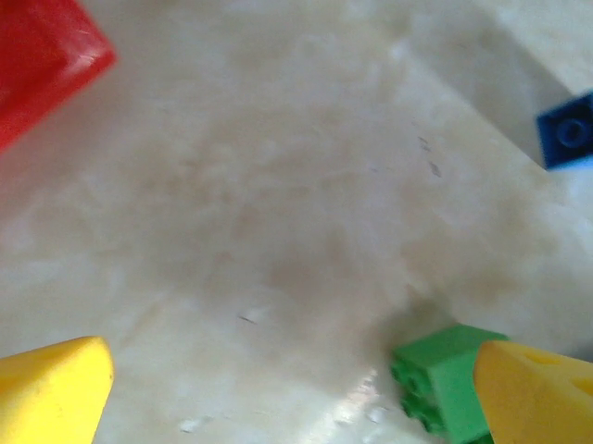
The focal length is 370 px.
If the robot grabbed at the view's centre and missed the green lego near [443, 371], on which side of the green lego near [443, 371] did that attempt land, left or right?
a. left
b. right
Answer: a
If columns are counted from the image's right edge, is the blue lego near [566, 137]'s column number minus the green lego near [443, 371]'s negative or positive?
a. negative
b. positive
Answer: a
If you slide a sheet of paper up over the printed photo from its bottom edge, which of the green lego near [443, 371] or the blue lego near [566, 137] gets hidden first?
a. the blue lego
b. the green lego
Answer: b
